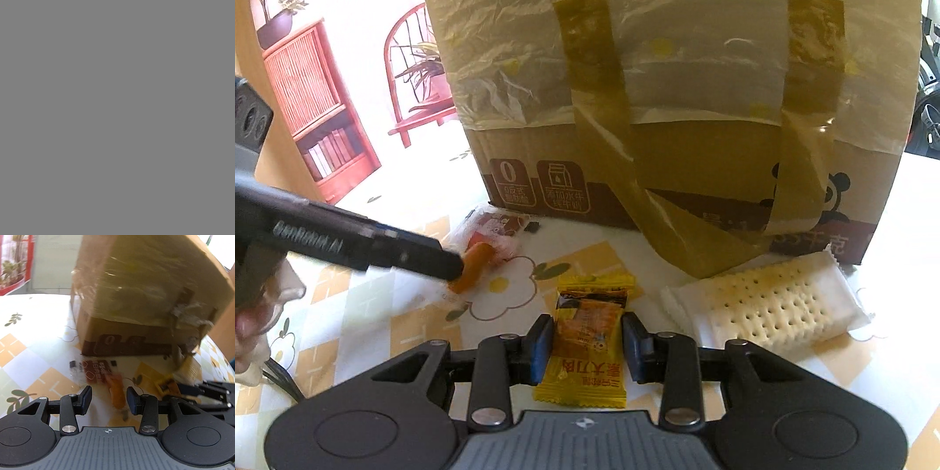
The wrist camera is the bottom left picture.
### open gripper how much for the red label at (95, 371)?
From the image, the width of the red label at (95, 371) is estimated at 3.8 centimeters.

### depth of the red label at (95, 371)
The red label at (95, 371) has a depth from the camera of 18.8 centimeters.

